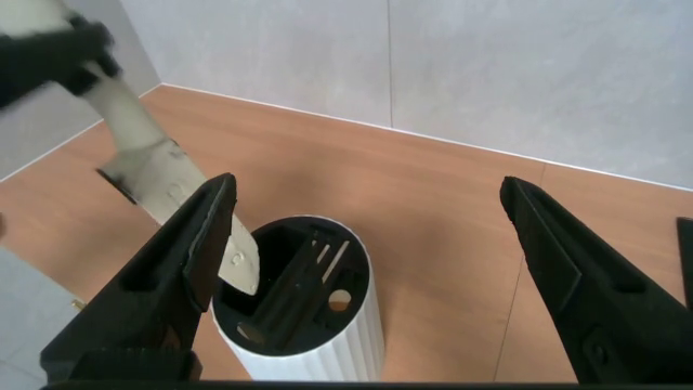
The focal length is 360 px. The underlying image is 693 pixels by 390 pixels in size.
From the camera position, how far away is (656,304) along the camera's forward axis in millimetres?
71

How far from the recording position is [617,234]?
0.567 metres

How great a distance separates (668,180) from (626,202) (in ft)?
0.332

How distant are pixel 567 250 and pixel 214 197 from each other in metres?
0.096

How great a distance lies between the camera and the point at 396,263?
0.572 m

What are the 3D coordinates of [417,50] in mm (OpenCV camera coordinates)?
(144, -280, 694)

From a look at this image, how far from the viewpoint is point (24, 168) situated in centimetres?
88.2

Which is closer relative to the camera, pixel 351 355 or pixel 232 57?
pixel 351 355

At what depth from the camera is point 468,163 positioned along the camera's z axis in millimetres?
721

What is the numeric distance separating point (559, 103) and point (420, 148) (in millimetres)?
269

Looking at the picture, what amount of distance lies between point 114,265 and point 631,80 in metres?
0.944

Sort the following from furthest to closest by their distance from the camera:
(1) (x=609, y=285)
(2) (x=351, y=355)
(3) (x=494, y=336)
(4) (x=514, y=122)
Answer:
(4) (x=514, y=122), (3) (x=494, y=336), (2) (x=351, y=355), (1) (x=609, y=285)

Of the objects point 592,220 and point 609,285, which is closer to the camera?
point 609,285

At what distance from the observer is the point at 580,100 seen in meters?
0.614

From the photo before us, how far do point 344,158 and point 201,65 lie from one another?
569 mm

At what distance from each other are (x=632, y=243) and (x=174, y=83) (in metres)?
1.237

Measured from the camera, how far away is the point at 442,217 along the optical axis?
633 mm

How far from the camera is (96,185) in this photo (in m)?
0.847

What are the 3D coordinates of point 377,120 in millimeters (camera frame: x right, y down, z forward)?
(81, -175, 862)

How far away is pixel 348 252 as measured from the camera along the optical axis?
1.064 feet

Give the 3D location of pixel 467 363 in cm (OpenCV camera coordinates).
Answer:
(15.9, 22.1, 45.4)

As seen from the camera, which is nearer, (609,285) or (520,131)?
(609,285)

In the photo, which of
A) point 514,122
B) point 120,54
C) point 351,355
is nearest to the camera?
point 351,355
